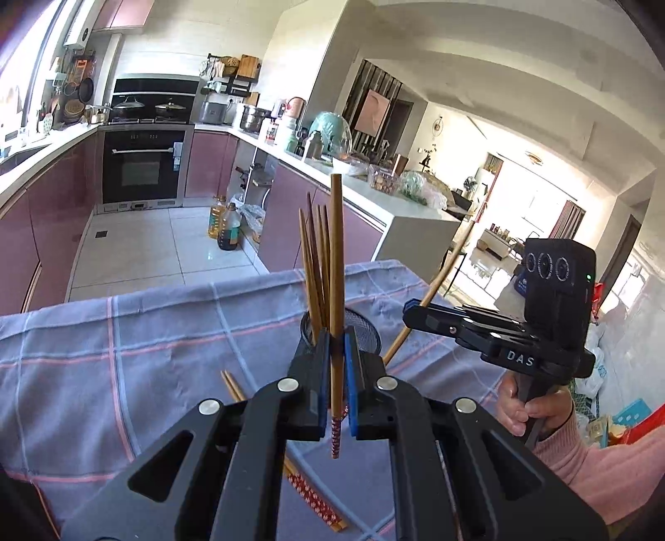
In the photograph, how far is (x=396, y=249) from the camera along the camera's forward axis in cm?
90.1

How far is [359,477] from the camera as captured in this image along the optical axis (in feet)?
0.669

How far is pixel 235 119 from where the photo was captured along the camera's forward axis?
1.955m

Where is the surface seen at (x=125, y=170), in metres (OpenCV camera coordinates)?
(-1.718, -0.807, 1.456)

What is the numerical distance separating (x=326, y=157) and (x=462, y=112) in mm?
3736

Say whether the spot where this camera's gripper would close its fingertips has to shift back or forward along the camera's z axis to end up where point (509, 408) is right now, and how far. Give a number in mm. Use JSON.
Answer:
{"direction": "forward", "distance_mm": 28}

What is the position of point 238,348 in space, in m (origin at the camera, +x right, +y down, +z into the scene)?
(-0.124, 0.103, 0.303)

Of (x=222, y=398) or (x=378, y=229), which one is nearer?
(x=222, y=398)

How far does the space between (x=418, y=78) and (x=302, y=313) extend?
14.210 feet

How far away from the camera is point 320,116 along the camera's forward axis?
60.89 inches

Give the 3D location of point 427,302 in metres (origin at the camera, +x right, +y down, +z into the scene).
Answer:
(0.073, 0.026, 0.191)

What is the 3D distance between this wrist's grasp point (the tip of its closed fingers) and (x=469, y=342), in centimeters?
9.7

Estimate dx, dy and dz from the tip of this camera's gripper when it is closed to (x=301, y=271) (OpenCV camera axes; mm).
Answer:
(-62, -31, 344)

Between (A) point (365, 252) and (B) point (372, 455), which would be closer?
(B) point (372, 455)

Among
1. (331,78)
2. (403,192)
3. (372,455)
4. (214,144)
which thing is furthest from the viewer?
(214,144)

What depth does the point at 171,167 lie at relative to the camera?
173.7 centimetres

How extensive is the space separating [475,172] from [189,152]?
5.932m

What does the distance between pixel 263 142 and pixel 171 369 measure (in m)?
1.534

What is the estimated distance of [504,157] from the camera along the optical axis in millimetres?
4597

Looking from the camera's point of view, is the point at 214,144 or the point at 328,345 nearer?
the point at 328,345

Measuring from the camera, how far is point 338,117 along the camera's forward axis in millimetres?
1528

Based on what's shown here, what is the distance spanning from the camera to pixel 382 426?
6.4 cm

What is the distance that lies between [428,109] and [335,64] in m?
3.263

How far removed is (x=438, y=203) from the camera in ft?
3.746

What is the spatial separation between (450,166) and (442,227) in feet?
15.564

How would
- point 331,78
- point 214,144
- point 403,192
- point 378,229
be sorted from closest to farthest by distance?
point 378,229 → point 403,192 → point 331,78 → point 214,144

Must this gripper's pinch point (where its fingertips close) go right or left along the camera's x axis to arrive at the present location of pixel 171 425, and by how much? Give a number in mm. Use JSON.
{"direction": "left", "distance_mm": 164}
